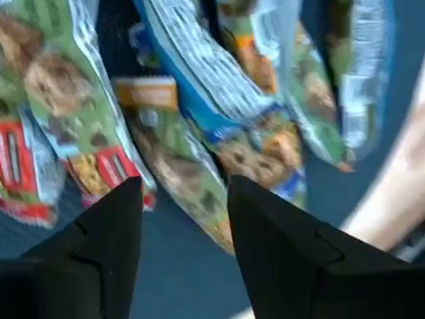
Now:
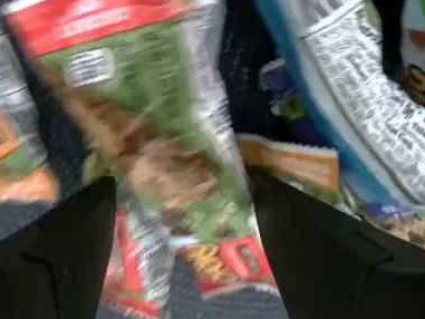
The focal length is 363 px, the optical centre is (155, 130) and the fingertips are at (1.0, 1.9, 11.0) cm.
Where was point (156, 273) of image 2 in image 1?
[48, 180]
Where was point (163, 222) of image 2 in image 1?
[51, 130]
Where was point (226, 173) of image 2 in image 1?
[96, 86]
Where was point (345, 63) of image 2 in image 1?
[172, 12]
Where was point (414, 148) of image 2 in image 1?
[220, 74]
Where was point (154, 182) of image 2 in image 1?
[43, 88]
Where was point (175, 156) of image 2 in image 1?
[59, 66]
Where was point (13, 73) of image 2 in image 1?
out of view
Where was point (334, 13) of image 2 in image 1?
out of view
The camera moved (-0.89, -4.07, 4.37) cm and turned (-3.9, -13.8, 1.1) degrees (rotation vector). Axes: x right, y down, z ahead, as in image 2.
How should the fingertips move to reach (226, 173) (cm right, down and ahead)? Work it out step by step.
Same point in image 1: (96, 86)
Lens distortion: small
With the camera's turn undone = (96, 86) rotated by (3.9, 13.8, -1.1) degrees = (183, 61)
Shift in y = 61 - 173 = -112 px
Pixels from centre = 61 - 130 = -69 px
Depth = (focal length · move down - pixels from centre · move ahead) / shift = (363 · (-4.07) - (-69) · 4.37) / (-112) = (-1477.41 - (-301.53)) / (-112) = -1175.88 / (-112) = 10.5 cm
Right of the camera = (x - centre x) · depth / focal length = (226 - 155) · 10.5 / 363 = 2.1 cm
Down from the camera = (y - centre y) · depth / focal length = (173 - 130) · 10.5 / 363 = 1.2 cm
Offset = (right, down, depth) - fingertips = (2.1, 1.2, 10.5) - (1.0, 1.9, 11.0) = (1.1, -0.7, -0.5) cm
Between the fingers? yes
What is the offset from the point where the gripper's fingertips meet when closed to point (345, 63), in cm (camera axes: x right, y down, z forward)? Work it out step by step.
Same point in image 1: (172, 12)
Lens distortion: small
With the camera's turn undone = (172, 12) rotated by (3.9, 13.8, -1.1) degrees = (261, -23)
Shift in y = -23 - 63 = -86 px
Pixels from centre = -23 - 130 = -153 px
Depth = (focal length · move down - pixels from centre · move ahead) / shift = (363 · (-4.07) - (-153) · 4.37) / (-86) = (-1477.41 - (-668.61)) / (-86) = -808.8 / (-86) = 9.4 cm
Right of the camera = (x - centre x) · depth / focal length = (345 - 155) · 9.4 / 363 = 4.9 cm
Down from the camera = (y - centre y) · depth / focal length = (63 - 130) · 9.4 / 363 = -1.7 cm
Offset = (right, down, depth) - fingertips = (4.9, -1.7, 9.4) - (1.0, 1.9, 11.0) = (3.9, -3.6, -1.6) cm
Between the fingers? no
